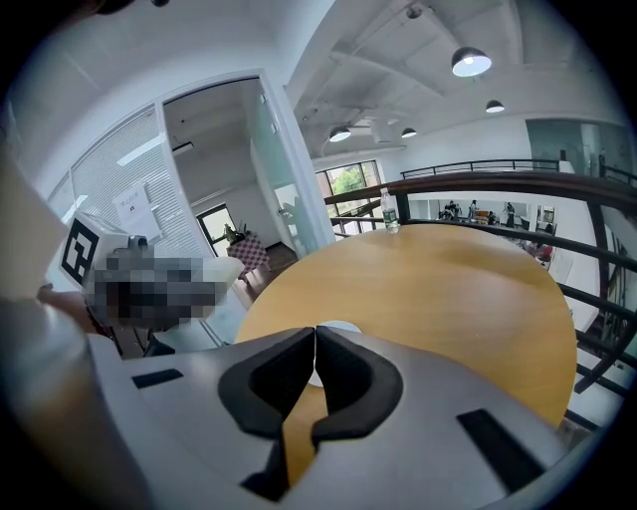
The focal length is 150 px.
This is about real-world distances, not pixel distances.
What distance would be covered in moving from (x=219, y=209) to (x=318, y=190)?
3427mm

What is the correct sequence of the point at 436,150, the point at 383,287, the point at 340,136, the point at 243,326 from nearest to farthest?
the point at 383,287 → the point at 243,326 → the point at 340,136 → the point at 436,150

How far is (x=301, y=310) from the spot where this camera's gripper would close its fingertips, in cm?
36.0

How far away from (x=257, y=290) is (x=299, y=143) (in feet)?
7.068

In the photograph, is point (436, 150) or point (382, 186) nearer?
point (382, 186)

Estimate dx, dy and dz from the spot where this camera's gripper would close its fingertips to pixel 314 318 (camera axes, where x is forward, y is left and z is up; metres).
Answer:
(0.285, 0.004, -0.132)

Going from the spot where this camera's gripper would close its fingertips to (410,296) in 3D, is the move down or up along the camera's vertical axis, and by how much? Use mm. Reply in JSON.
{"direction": "down", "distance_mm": 62}

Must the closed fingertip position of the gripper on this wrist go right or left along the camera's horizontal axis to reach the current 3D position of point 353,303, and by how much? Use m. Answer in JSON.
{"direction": "right", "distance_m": 0.105}

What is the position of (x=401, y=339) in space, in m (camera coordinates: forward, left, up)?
(0.251, -0.165, -0.175)

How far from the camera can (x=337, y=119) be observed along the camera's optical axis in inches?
141.18

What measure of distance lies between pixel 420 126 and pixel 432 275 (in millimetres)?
6815

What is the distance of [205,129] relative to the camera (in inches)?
84.13

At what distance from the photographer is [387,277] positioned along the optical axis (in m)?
0.437

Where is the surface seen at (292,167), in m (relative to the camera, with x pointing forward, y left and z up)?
(1.203, 0.226, 0.723)

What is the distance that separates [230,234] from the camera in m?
2.672

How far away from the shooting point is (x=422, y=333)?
0.241 meters

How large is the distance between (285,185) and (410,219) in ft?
4.146

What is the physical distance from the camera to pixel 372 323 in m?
0.312

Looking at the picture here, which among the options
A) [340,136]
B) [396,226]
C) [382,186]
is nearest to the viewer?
[396,226]

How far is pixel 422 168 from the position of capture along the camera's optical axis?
494.4 centimetres

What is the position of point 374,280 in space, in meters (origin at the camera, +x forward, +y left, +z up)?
(0.448, -0.177, -0.092)

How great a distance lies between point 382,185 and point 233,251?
2539 mm

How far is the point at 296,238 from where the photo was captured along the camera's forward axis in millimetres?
2009

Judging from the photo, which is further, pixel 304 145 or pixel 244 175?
pixel 244 175

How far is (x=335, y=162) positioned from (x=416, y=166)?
3.680 m

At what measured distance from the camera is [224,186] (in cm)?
331.5
